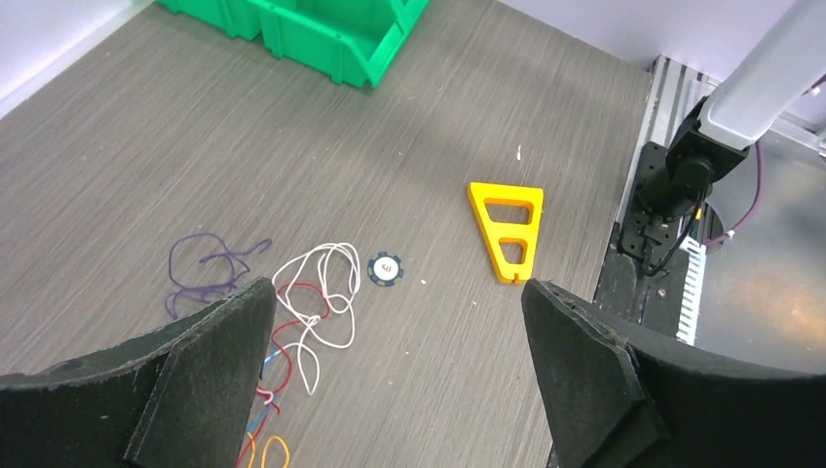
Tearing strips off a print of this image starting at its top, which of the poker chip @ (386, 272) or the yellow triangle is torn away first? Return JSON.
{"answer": "the yellow triangle"}
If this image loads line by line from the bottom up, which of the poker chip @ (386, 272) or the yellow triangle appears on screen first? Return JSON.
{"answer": "the poker chip"}
